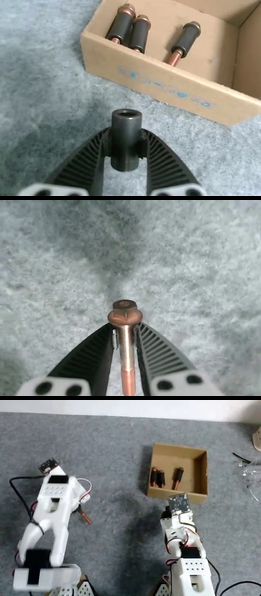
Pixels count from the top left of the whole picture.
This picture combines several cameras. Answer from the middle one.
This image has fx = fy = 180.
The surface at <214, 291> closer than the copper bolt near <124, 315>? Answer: no
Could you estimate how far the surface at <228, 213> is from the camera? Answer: approx. 138 mm
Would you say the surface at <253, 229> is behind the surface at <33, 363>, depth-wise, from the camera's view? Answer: no
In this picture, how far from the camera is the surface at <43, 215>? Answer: approx. 131 mm
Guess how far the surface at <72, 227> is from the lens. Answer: approx. 135 mm
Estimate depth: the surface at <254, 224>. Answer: approx. 142 mm
